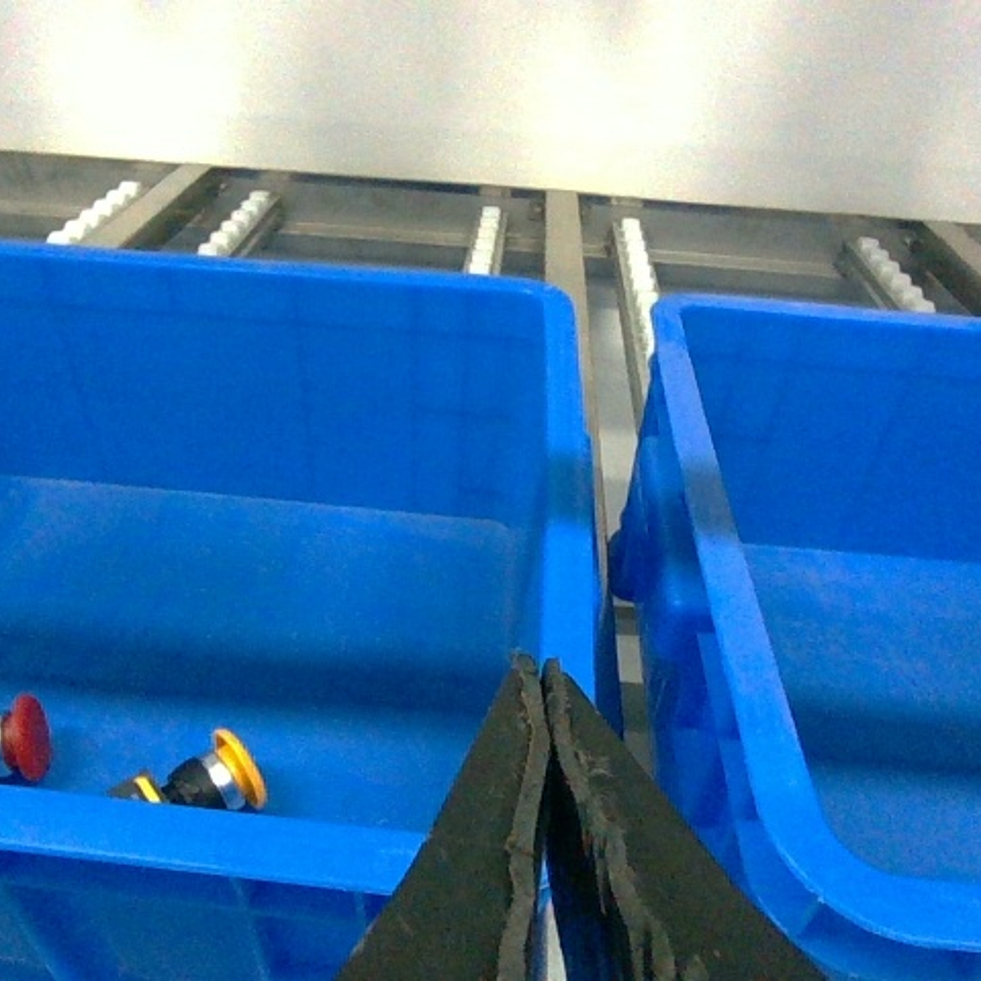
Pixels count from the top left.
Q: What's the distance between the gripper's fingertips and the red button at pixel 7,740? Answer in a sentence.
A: Measured from the fingertips, the red button at pixel 7,740 is 32.9 cm away.
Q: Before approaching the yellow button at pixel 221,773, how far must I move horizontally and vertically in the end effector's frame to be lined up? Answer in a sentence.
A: To center the yellow button at pixel 221,773 on the tool axis, the gripper moves 10.9 cm left and 19.3 cm down.
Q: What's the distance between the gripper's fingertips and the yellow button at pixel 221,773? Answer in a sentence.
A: Measured from the fingertips, the yellow button at pixel 221,773 is 27.6 cm away.
